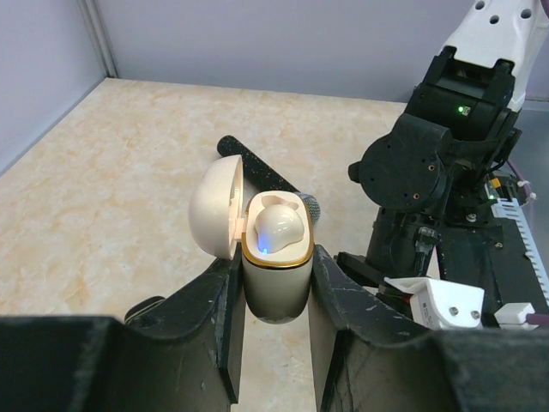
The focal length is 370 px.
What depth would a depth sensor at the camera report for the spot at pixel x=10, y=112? 66.3 cm.
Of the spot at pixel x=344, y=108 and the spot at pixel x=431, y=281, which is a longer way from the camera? The spot at pixel x=344, y=108.
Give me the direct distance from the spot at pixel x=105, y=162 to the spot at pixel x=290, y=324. 43.8 cm.
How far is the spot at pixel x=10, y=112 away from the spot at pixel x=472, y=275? 79.7 cm.
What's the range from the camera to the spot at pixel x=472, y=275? 47.4 cm.
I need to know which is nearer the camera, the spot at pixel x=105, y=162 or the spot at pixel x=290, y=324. The spot at pixel x=290, y=324.
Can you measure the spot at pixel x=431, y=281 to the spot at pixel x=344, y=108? 56.3 cm.
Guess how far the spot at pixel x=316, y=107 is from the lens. 76.9 cm.
